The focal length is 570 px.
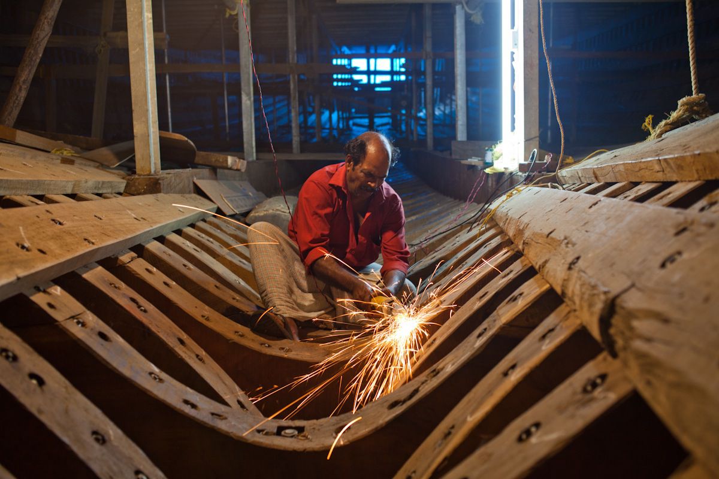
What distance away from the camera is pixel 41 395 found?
1508mm

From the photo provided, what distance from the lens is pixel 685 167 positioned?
1.86 m

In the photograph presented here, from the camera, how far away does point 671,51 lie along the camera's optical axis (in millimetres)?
12453

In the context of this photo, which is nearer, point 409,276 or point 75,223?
point 75,223

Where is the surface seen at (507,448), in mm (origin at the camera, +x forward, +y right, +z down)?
(1146, 296, 417)

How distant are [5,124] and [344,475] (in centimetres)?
580

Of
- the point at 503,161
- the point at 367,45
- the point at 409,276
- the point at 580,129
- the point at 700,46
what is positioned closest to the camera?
the point at 409,276

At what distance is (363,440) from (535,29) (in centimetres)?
447

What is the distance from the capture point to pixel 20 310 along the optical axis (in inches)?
76.1

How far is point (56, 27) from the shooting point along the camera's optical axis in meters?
14.2

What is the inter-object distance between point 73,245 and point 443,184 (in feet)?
24.5

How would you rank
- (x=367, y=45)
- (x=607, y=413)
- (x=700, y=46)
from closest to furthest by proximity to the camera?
1. (x=607, y=413)
2. (x=700, y=46)
3. (x=367, y=45)

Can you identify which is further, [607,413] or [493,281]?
[493,281]

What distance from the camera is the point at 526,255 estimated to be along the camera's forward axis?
7.44 feet

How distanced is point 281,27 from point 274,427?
16.3 meters

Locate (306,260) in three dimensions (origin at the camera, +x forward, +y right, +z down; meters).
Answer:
(3.52, -0.33, 0.13)

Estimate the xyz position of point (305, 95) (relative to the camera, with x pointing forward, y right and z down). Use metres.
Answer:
(16.39, -1.53, -4.12)

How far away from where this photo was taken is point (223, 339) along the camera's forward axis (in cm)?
278

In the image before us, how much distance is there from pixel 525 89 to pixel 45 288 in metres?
4.41

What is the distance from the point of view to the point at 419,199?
962 cm

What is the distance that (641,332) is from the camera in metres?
0.95

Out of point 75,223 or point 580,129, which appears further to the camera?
point 580,129

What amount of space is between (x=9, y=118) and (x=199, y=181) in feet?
6.75
